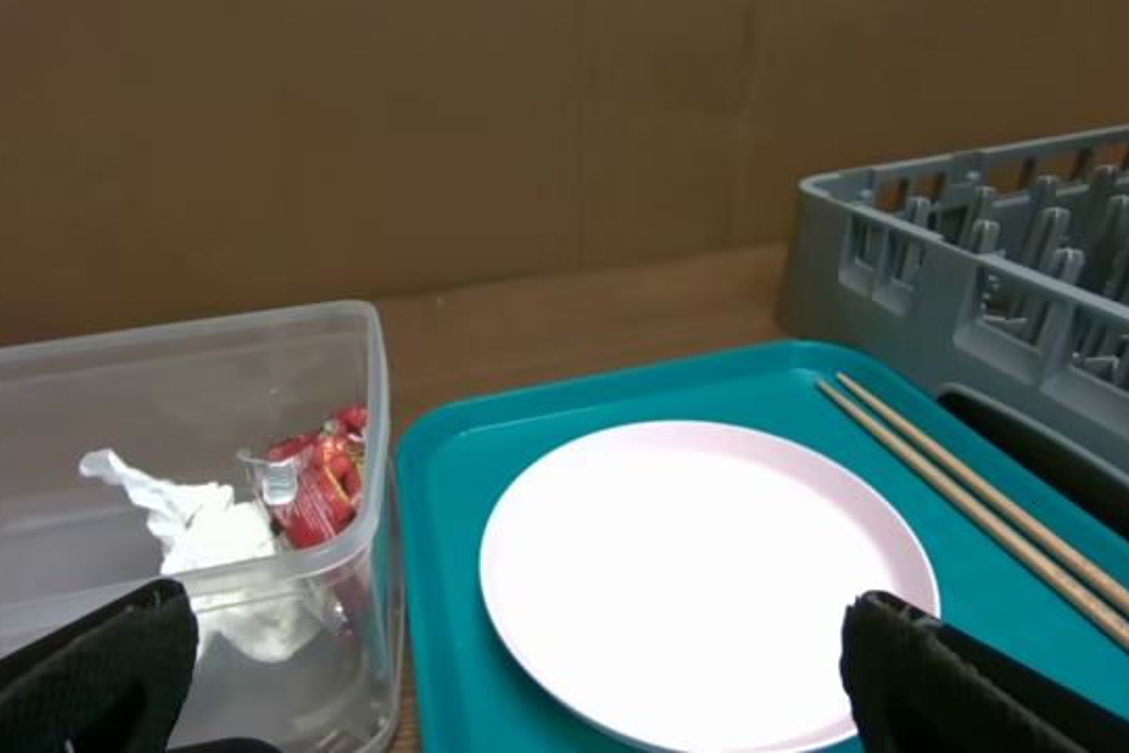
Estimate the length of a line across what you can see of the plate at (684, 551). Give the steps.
True size ≈ 18.0 cm
Opposite edges: (481, 585), (935, 585)
Size in pixels = 935 - 481 = 454 px
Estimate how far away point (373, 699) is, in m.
0.247
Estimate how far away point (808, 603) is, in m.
0.279
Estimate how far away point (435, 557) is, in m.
0.326
